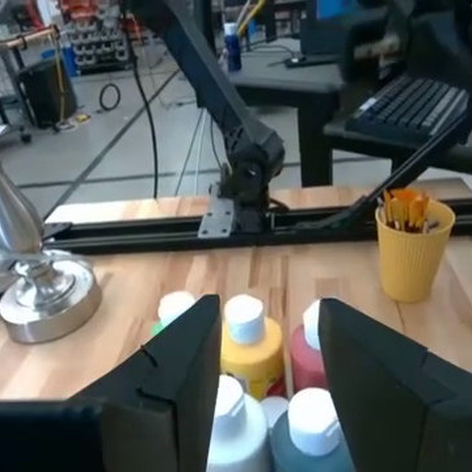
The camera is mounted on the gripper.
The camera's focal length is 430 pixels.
Operator: How far is the yellow cup seen at (414, 249) displaced sideways from the gripper fingers? (Unit: metres) No need to be exact.
Robot: Should be 0.18 m to the right.
Operator: How far ahead along the tool axis is the yellow bottle seen at (248, 348) from the TCP? (Unit: metres) No need to be exact.
Robot: 0.16 m ahead.
Operator: how far is the yellow cup seen at (414, 249) in front of gripper along the direction its pointing
(Unit: metres) No need to be exact.
Robot: 0.33 m in the pointing direction.
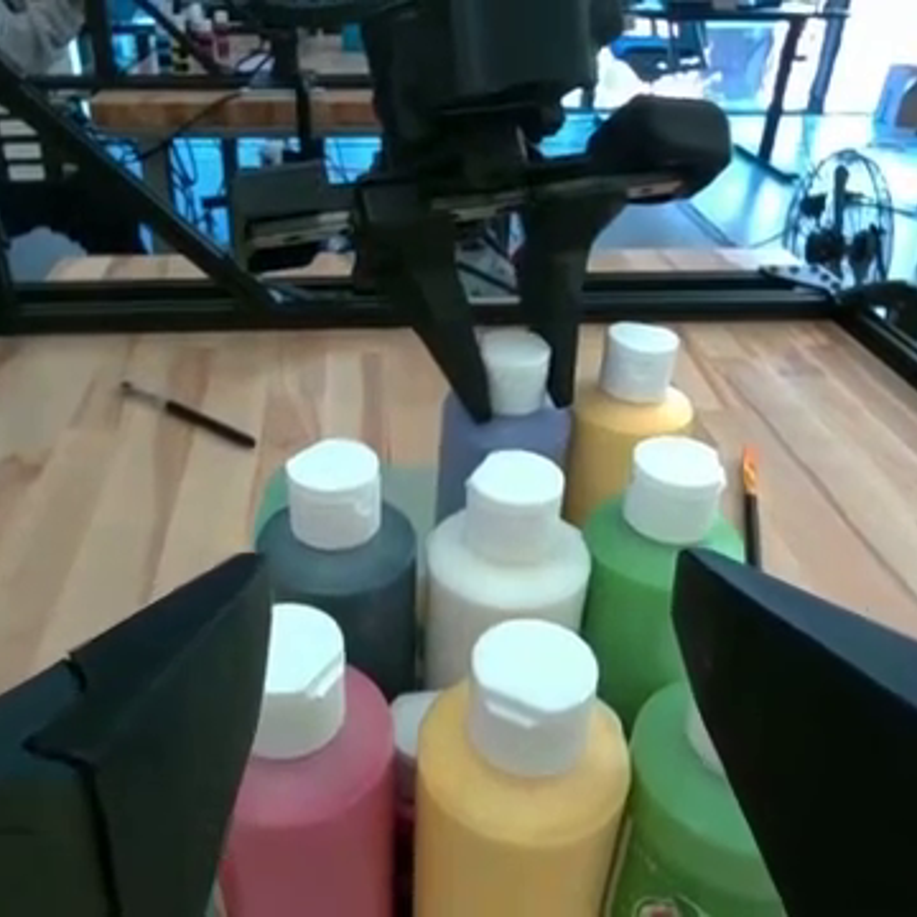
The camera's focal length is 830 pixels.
Operator: How far ahead along the tool axis is the yellow bottle from the TCP? (Unit: metres) No need to be exact.
Robot: 0.05 m ahead.
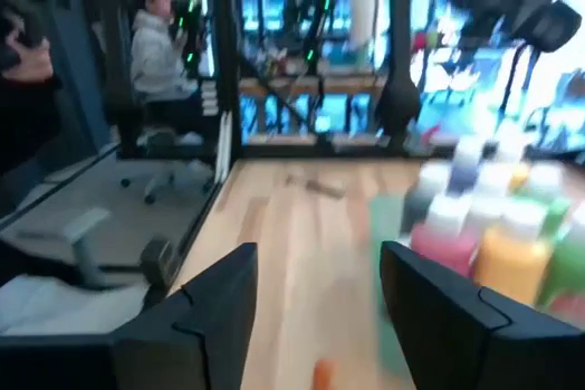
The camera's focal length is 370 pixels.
Operator: How far ahead along the tool axis is the bottles seen at (495, 241) from the TCP? (Unit: metres) No need to be exact.
Robot: 0.15 m ahead.
